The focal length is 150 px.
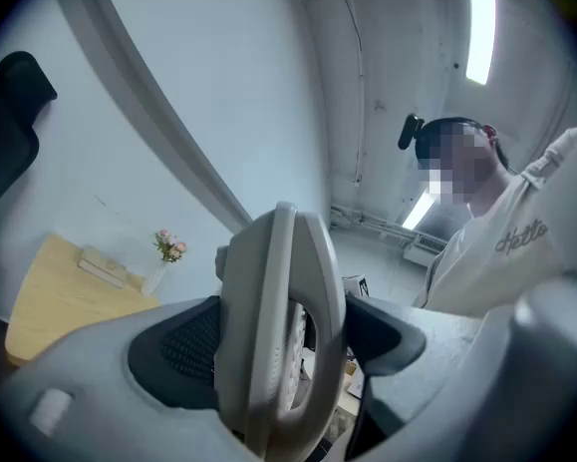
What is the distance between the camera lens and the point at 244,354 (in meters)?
0.083

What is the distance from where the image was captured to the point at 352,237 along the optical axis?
3.495 m

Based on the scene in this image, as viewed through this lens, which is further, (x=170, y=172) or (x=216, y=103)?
(x=170, y=172)

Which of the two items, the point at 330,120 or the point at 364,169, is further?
the point at 364,169

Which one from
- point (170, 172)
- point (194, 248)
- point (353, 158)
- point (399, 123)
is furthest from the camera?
point (353, 158)

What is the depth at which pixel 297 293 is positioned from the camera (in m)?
0.095

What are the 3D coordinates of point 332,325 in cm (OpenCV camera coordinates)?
(2.7, 5.9, 8.3)

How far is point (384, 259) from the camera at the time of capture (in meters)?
3.112

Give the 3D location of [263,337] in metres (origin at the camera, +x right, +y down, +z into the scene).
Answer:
(-0.015, 0.064, 0.080)

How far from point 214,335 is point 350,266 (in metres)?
3.508

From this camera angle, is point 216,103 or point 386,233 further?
point 386,233

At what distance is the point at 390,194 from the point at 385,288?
2.011 metres

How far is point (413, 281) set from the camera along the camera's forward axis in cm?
274.4

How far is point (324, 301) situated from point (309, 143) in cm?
178.8

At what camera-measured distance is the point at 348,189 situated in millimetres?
2540

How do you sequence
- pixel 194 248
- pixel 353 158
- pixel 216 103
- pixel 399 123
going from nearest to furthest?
pixel 216 103 → pixel 194 248 → pixel 399 123 → pixel 353 158

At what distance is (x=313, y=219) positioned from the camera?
0.103m

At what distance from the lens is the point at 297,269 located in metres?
0.097

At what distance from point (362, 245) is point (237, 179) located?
3.294 m

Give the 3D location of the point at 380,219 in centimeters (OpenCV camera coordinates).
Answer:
(185.0, -23.1, 275.1)

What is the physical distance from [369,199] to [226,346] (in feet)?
9.908

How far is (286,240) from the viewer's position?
3.91 inches

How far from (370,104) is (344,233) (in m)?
2.777
